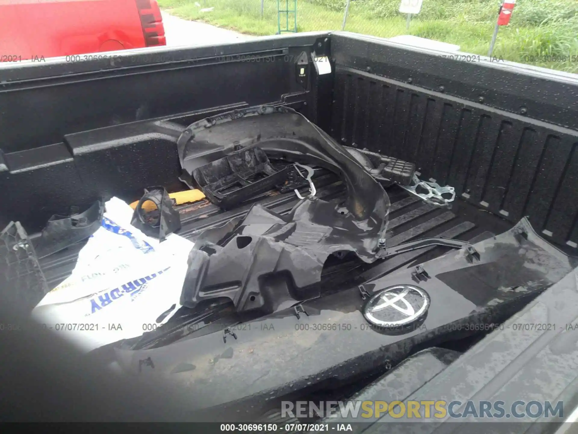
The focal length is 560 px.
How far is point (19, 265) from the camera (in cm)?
166.0
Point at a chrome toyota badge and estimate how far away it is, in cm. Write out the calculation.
Location: (397, 307)
Edges: (363, 315), (429, 300)
Size in pixels = √((429 − 363)² + (315 − 300)²) = 68 px
Actual size ≈ 17.2 cm
Distance from the camera = focal length × actual size ÷ size in pixels = 560 × 17.2 ÷ 68 = 141.6 cm
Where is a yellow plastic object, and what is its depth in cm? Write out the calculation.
Location: (175, 197)
Edges: (130, 207), (204, 193)
Size in pixels = √((204 − 130)² + (207 − 193)²) = 75 px
Actual size ≈ 27.6 cm
Distance from the camera = focal length × actual size ÷ size in pixels = 560 × 27.6 ÷ 75 = 206.1 cm
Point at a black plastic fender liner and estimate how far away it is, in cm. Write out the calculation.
Location: (269, 236)
Edges: (253, 309), (306, 120)
Size in pixels = √((306 − 253)² + (309 − 120)²) = 196 px
Actual size ≈ 63.3 cm
Distance from the camera = focal length × actual size ÷ size in pixels = 560 × 63.3 ÷ 196 = 180.9 cm
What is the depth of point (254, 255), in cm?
158.2
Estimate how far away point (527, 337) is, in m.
1.055
